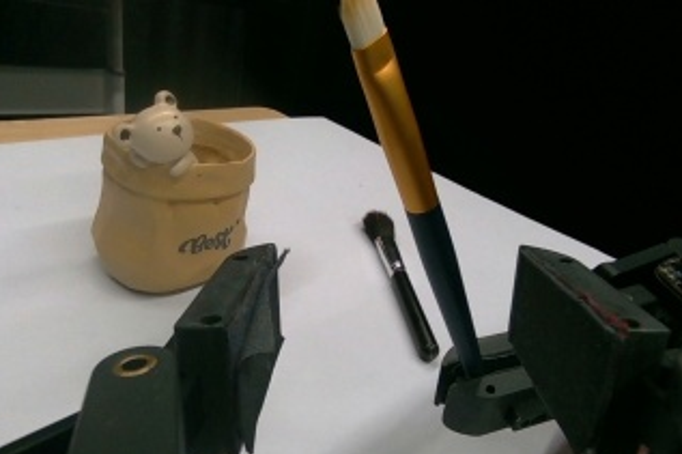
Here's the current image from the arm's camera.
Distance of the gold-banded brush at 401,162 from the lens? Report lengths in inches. 3.4 in.
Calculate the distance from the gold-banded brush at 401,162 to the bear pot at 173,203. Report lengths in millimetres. 172 mm.
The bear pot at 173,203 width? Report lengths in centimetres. 7.3 cm.
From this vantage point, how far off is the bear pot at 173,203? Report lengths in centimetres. 22.9 cm.
